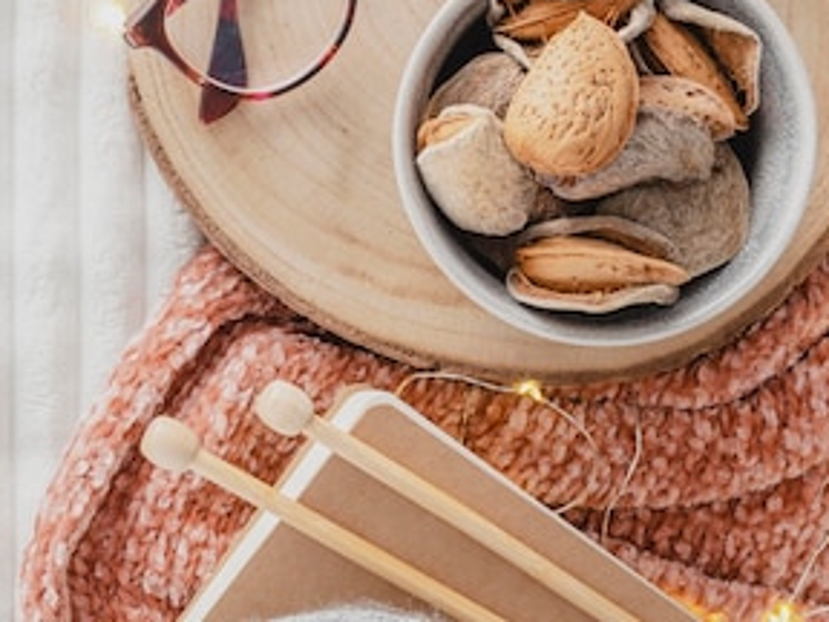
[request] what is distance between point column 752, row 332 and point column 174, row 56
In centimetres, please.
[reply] Around 18.1 cm.
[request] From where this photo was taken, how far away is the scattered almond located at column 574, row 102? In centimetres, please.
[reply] Around 67.3 cm.
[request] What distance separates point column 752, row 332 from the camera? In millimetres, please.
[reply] Around 755 mm.
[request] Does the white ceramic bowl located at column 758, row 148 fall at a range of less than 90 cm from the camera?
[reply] Yes.
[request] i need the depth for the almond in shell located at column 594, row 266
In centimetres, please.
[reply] Around 68.2 cm.
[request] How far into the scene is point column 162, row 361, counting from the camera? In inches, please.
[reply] Around 29.9 in.
